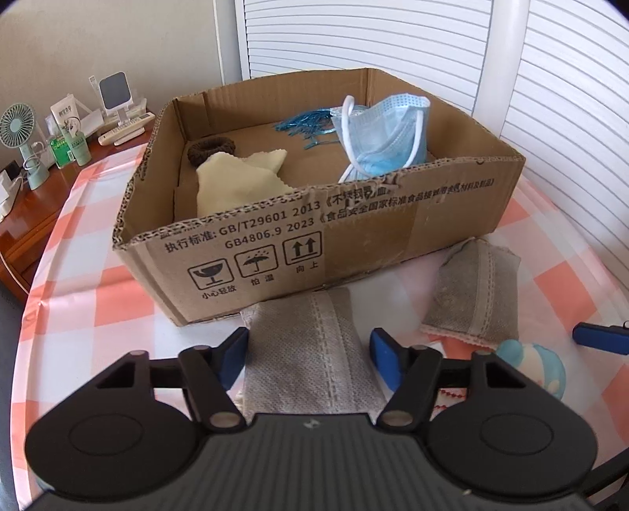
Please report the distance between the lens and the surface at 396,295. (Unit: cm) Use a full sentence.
Seen from the camera, the surface at 396,295 lies at a depth of 18.2 cm.
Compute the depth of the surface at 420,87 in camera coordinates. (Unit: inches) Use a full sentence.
From the lens, the surface at 420,87 is about 16.4 in away.
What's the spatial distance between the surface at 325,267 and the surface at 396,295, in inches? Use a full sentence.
The actual distance between the surface at 325,267 and the surface at 396,295 is close to 2.0 in.
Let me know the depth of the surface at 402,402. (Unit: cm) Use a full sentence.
The camera is separated from the surface at 402,402 by 6.6 cm.
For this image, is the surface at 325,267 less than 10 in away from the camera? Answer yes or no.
yes
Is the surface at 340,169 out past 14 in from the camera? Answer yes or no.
no
